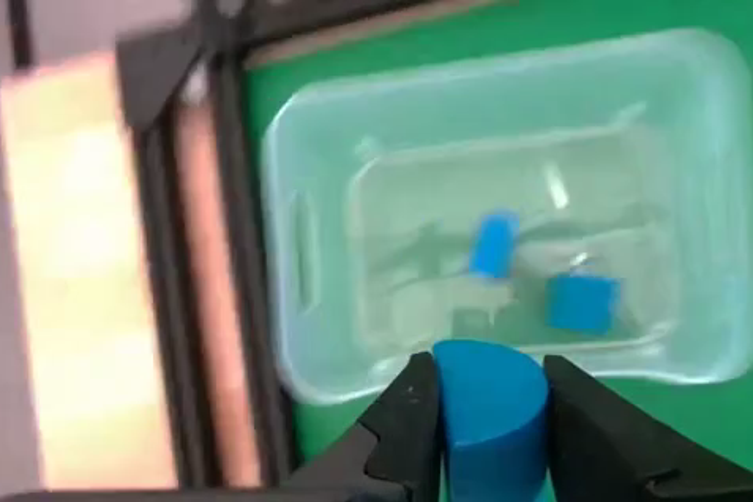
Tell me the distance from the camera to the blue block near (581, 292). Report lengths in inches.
Approx. 11.1 inches
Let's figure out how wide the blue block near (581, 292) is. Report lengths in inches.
Approx. 1.4 inches
